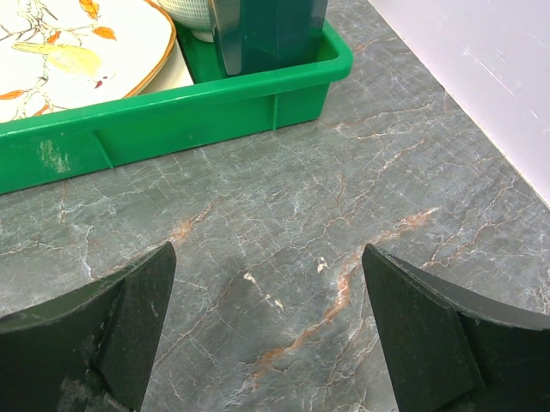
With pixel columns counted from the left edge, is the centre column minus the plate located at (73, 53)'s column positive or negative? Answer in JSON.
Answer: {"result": "positive"}
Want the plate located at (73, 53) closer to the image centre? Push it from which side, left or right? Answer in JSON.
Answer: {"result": "left"}
